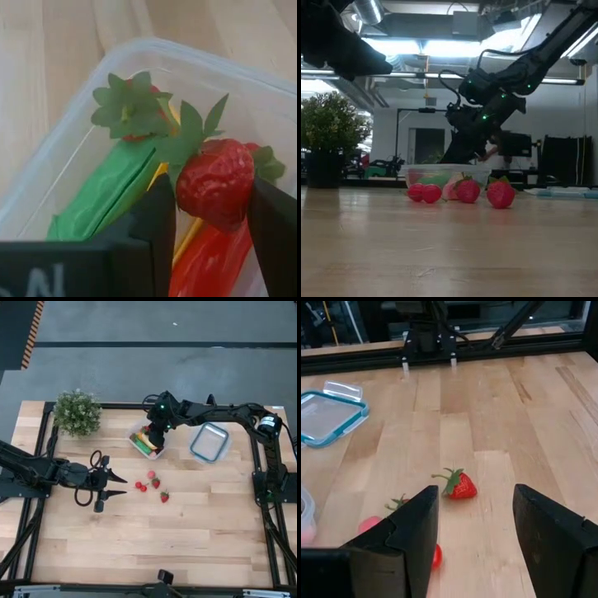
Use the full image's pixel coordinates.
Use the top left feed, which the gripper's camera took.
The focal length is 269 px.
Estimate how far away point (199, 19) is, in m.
0.215
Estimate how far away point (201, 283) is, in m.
0.119
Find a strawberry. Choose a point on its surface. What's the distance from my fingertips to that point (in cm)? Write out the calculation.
Where the fingertips would meet: at (206, 193), depth ≈ 10.9 cm
Strawberry: at (216, 192), depth ≈ 8.7 cm
Forward = object depth - fingertip depth = 8.7 - 10.9 = -2.2 cm
Right of the fingertips ≈ 0.1 cm
Down from the fingertips ≈ -0.4 cm
Total distance = √(forward² + right² + down²) = √((-2.2)² + 0.1² + (-0.4)²) = 2.2 cm
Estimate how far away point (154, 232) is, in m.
0.066
